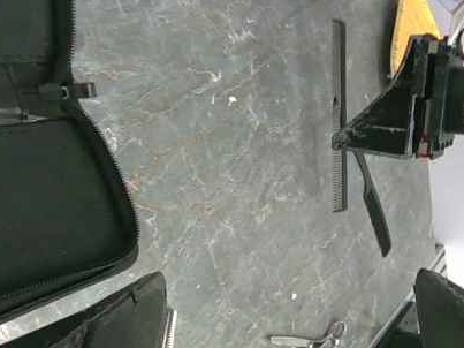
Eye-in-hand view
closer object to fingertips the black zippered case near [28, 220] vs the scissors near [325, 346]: The black zippered case
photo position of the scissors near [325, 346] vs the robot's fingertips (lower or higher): Lower
